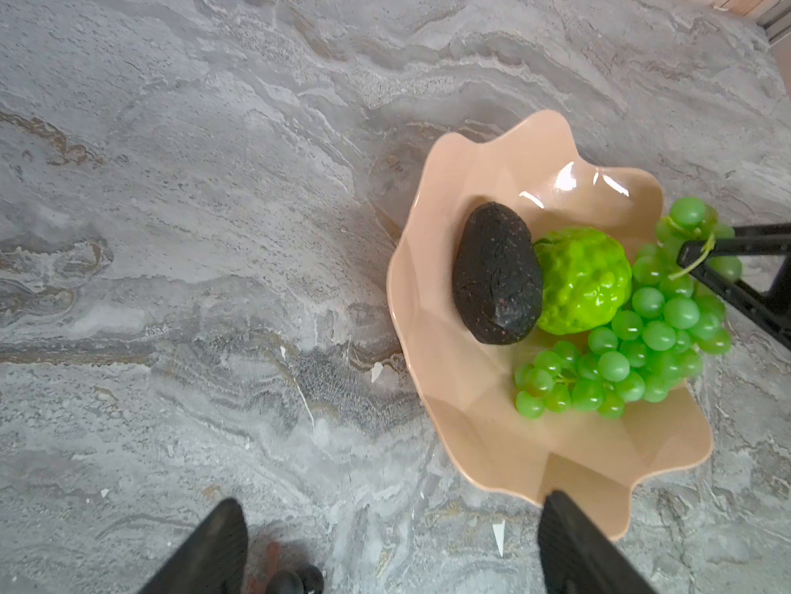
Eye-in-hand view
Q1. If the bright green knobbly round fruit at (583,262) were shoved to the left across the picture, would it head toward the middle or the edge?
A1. the middle

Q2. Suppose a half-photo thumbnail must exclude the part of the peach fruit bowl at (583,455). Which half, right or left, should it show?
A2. left

